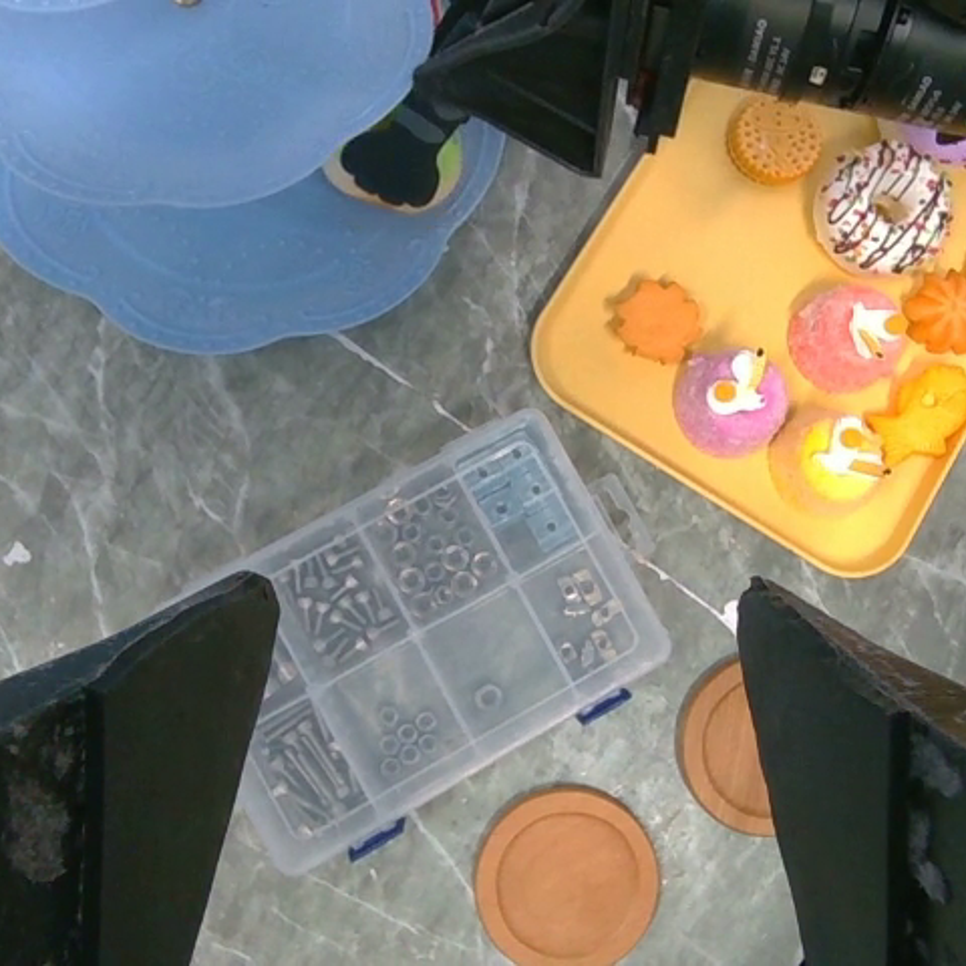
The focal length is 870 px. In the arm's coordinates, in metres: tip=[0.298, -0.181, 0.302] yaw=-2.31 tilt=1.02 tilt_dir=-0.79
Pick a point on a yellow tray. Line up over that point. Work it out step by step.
Yellow tray: pixel (701, 230)
Spot straight below the gripper: (483, 599)
Offset right in the picture ≈ 0.112 m
Offset up in the picture ≈ 0.196 m
Picture right, in the arm's axes = (cos(yaw), sin(yaw)) = (cos(-2.31), sin(-2.31)) = (-0.674, -0.739)
Picture up, in the arm's axes = (-sin(yaw), cos(yaw)) = (0.739, -0.674)
Move = offset right × picture right + offset up × picture up = 0.112 × (-0.674, -0.739) + 0.196 × (0.739, -0.674) = (0.069, -0.215) m
Goal = tip + move = (0.298, -0.181) + (0.069, -0.215) = (0.367, -0.396) m
Length of the move = √(0.069² + (-0.215)²) = 0.226 m
Lined up before moving (within 0.02 m)? 0.226 ≥ 0.02, so no
